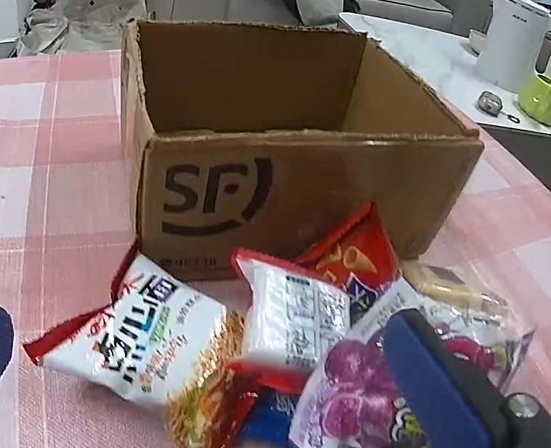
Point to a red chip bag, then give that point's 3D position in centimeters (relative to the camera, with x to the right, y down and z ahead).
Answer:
[348, 255], at (4.0, 1.7, 24.3)

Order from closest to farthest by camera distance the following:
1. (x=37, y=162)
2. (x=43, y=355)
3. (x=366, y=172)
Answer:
(x=43, y=355) < (x=366, y=172) < (x=37, y=162)

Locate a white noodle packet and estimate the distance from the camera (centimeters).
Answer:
(152, 341), 19.5 centimeters

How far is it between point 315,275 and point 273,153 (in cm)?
6.8

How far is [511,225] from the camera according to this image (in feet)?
1.331

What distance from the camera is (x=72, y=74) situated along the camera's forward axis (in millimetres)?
453

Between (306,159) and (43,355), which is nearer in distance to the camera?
(43,355)

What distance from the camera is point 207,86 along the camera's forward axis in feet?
1.153

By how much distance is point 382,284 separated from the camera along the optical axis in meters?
0.237

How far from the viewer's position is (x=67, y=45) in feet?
4.945

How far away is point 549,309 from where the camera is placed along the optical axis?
0.329 metres

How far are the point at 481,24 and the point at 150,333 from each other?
2.138 meters

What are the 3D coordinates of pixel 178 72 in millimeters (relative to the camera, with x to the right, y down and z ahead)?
(-75, -121, 335)

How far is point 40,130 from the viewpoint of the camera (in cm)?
36.5

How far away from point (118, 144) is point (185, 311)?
0.217 m

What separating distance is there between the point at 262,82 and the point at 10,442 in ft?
1.059

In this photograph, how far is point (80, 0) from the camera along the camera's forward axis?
70.73 inches

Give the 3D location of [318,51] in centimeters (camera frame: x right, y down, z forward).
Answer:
(4.0, -14.5, 35.9)

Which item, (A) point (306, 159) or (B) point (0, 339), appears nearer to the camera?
(B) point (0, 339)

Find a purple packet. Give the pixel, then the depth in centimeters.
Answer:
(355, 392), 17.2 centimeters

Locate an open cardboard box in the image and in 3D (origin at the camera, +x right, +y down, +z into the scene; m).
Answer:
[304,175], at (0.016, -0.026, 0.238)
